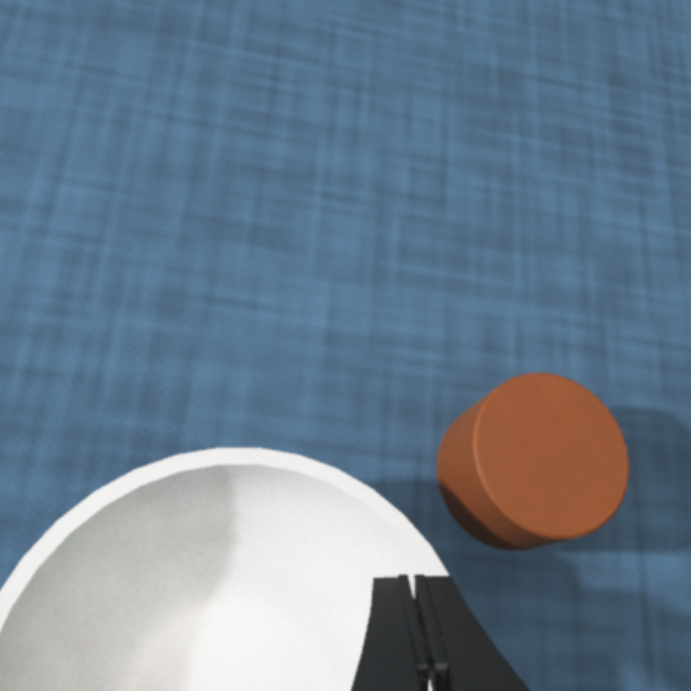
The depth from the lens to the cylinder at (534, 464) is 6.5 inches.
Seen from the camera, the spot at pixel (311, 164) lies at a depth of 8.1 inches.
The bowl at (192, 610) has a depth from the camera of 6.3 inches.
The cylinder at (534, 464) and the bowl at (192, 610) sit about 3.0 inches from each other.
